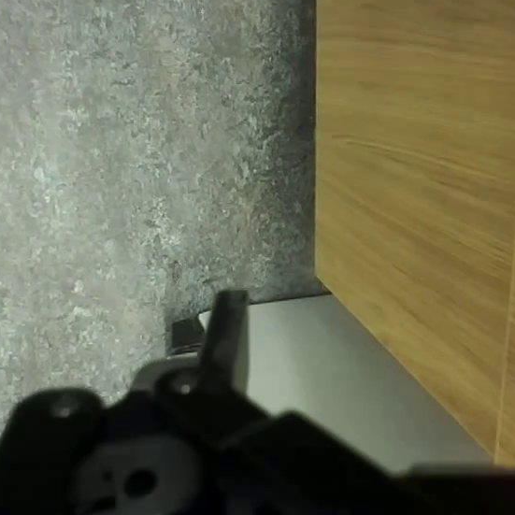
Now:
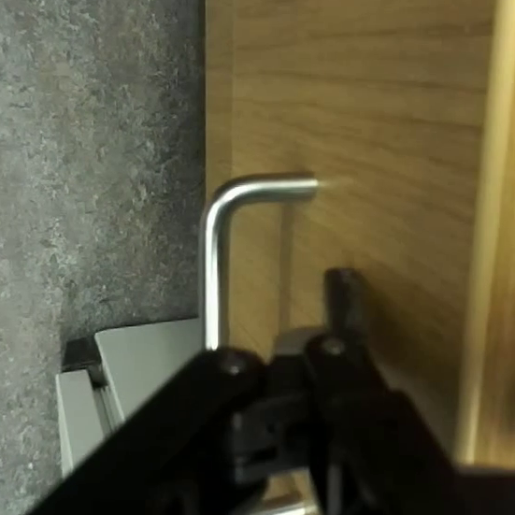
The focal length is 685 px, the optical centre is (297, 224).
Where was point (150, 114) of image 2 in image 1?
[253, 88]
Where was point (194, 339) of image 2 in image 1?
[302, 321]
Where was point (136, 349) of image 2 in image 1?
hidden
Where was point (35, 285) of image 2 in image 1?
[140, 266]
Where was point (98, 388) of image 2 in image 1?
hidden
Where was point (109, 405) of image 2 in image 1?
hidden
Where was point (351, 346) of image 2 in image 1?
on the gripper
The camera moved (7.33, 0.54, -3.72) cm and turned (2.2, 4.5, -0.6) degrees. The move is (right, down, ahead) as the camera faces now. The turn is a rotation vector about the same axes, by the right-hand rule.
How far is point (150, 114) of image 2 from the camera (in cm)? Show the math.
Same point in image 1: (253, 88)
Lens distortion: small
With the camera's turn undone = (253, 88) rotated by (-2.2, -4.5, 0.6) degrees = (200, 113)
Parallax in x = 200 − 150 = 50 px
Pixels from centre = 200 − 297 = -97 px
Depth = (focal length × move right − pixels from centre × move ahead) / parallax = (685 × 7.33 − (-97) × (-3.72)) / 50 = (5021.05 − 360.84) / 50 = 4660.21 / 50 = 93.2 cm
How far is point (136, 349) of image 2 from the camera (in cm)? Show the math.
Same point in image 1: hidden, so can't triangulate
Depth by eye ≈ 90.4 cm
